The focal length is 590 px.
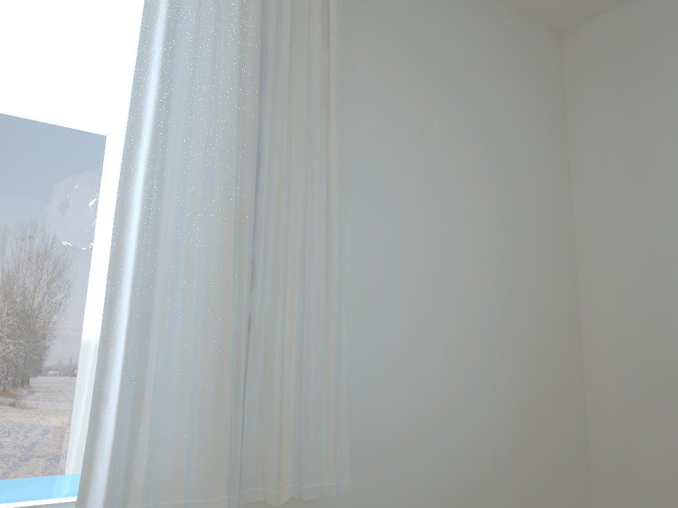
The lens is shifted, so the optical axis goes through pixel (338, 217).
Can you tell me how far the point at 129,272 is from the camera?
5.17 ft

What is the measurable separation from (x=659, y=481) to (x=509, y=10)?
218cm

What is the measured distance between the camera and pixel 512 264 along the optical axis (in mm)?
2543

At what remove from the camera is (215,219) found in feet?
5.62

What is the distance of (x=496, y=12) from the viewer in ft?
9.19

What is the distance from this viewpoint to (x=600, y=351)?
264 centimetres

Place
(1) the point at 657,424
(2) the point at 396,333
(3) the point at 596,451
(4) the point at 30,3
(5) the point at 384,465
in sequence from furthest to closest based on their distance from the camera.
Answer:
(3) the point at 596,451 > (1) the point at 657,424 > (2) the point at 396,333 > (5) the point at 384,465 > (4) the point at 30,3

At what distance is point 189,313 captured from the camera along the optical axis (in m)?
1.60

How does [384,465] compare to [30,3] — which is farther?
[384,465]

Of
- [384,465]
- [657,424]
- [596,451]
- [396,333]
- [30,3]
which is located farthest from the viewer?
[596,451]

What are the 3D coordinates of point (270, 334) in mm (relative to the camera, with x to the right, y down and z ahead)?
(-206, 353, 1760)

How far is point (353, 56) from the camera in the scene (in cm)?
225

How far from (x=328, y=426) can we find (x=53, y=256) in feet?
3.12

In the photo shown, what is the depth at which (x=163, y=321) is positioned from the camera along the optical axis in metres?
1.56

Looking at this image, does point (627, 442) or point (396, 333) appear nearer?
point (396, 333)

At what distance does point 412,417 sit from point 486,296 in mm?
611

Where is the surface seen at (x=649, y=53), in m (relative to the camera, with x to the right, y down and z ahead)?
(1.41, -0.74, 2.66)

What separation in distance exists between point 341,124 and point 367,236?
1.35ft

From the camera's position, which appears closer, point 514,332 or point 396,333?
point 396,333

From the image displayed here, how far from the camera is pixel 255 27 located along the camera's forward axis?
1916 millimetres

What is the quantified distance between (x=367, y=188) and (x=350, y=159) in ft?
0.42

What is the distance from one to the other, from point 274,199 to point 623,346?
1.71 metres

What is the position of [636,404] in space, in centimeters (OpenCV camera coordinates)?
(125, 79, 247)
